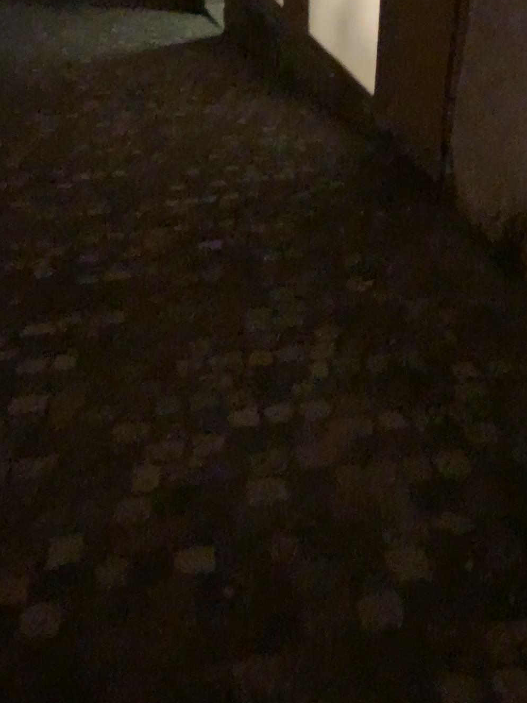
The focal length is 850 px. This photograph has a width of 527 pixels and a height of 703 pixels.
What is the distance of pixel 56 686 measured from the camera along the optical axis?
58.3 inches

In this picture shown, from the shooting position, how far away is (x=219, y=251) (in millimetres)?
3140

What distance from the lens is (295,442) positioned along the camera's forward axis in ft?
6.78

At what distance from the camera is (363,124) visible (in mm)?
4425

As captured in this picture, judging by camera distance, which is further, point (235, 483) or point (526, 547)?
point (235, 483)

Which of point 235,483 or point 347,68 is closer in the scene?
point 235,483

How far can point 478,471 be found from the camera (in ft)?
6.35

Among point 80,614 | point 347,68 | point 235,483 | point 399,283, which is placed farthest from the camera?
point 347,68

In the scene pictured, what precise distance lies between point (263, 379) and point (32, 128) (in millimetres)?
3174

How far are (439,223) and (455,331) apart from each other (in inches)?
34.9

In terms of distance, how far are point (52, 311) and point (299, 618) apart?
156 centimetres

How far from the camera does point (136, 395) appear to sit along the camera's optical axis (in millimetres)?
2307

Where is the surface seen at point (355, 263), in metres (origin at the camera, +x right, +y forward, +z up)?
(0.32, 2.98, 0.31)

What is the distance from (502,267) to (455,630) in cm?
155

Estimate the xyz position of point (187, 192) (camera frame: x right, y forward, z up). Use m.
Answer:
(-0.33, 3.75, 0.70)

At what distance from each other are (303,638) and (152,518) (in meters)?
0.47

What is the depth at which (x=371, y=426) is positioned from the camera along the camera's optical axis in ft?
6.92

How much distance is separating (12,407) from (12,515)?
0.47m

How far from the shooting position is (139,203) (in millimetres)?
3664

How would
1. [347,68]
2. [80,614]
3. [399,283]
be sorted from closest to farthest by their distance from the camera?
[80,614] → [399,283] → [347,68]

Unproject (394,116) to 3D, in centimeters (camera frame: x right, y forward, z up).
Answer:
(61, 391, 108)

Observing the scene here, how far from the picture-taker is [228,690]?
1465 millimetres

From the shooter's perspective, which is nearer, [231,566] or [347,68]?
[231,566]
